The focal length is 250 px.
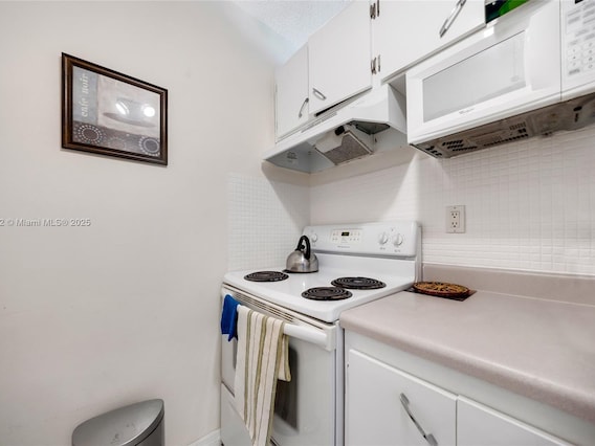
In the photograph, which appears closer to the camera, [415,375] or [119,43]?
[415,375]

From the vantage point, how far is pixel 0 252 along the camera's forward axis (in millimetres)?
850

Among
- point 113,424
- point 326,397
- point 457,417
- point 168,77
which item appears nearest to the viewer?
point 457,417

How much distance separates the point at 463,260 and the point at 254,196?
1.17 metres

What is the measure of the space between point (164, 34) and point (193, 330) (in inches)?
61.1

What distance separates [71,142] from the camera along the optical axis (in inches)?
38.2

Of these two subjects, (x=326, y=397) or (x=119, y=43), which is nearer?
(x=326, y=397)

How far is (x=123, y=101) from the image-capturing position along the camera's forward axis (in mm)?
1102

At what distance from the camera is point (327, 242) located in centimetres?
161

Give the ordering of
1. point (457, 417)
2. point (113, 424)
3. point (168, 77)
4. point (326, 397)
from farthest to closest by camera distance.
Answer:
point (168, 77) > point (113, 424) > point (326, 397) > point (457, 417)

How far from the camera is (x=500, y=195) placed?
1.05 metres

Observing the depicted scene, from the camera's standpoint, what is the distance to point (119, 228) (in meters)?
1.09

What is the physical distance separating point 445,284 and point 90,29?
6.28 feet

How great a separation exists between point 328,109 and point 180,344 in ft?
4.79

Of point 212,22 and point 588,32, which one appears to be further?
point 212,22

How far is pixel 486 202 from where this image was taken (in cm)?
109

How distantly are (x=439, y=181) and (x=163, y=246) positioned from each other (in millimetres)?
1397

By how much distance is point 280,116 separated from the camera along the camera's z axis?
159 cm

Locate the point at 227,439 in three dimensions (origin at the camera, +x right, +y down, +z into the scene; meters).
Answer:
(-0.36, 1.11, 1.26)

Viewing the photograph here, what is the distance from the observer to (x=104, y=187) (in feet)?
3.47

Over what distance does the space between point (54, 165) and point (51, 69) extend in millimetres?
380

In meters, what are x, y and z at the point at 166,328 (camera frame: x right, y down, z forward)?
(-0.66, 0.52, 1.20)

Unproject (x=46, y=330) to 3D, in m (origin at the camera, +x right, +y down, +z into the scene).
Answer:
(-0.97, 0.42, 0.93)
